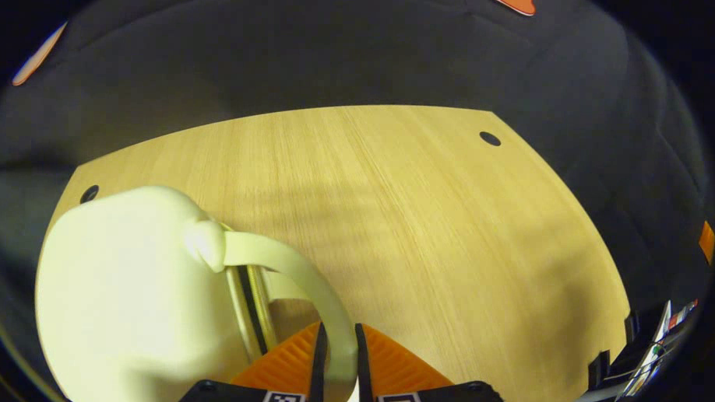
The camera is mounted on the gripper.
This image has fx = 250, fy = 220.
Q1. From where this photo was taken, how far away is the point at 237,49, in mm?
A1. about 293 mm

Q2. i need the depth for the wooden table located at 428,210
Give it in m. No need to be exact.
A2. about 0.37 m

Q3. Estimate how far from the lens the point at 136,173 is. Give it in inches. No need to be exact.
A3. about 14 in

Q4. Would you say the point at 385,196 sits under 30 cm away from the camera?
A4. no

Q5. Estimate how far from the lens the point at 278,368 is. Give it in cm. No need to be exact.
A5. about 8 cm

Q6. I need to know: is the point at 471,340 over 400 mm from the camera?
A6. no

